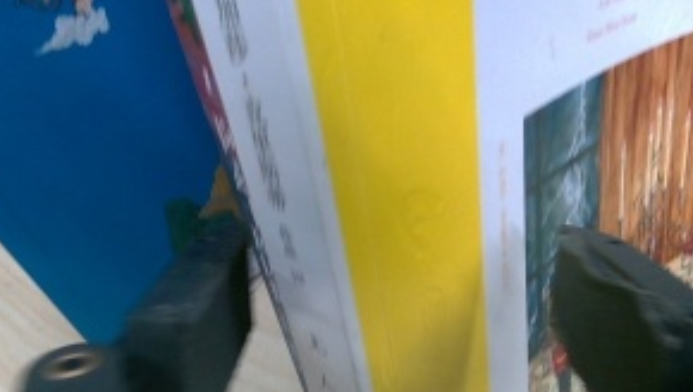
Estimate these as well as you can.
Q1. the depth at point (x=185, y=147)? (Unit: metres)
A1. ~0.173 metres

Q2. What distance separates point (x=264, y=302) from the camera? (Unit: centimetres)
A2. ~22.3 centimetres

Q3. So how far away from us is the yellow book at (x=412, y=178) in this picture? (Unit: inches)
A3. ~3.7 inches

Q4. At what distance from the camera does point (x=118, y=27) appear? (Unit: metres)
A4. ~0.144 metres

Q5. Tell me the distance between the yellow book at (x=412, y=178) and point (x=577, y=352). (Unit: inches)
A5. ~1.6 inches

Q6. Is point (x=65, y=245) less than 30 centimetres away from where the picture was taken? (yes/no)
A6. yes

